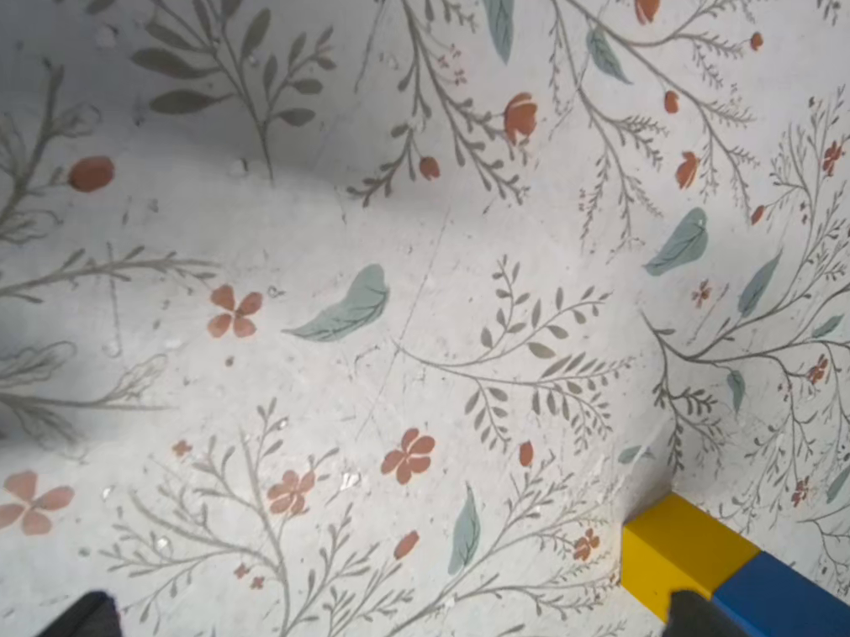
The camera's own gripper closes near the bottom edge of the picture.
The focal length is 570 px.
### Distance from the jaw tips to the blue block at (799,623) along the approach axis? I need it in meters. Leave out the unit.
0.061

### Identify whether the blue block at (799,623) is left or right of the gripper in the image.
right

